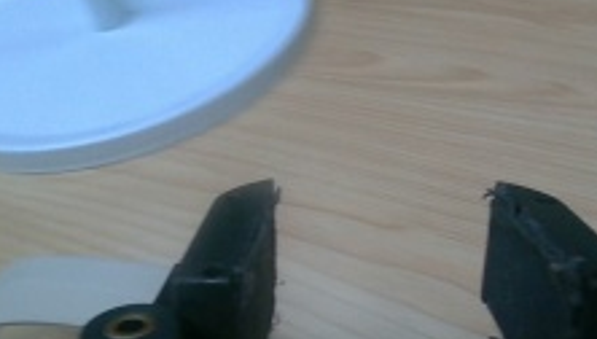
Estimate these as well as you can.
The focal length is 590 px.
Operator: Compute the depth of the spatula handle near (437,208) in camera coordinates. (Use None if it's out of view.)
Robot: None
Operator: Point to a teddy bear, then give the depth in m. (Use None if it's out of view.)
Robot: None
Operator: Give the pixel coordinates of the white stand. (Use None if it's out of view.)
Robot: (114,49)
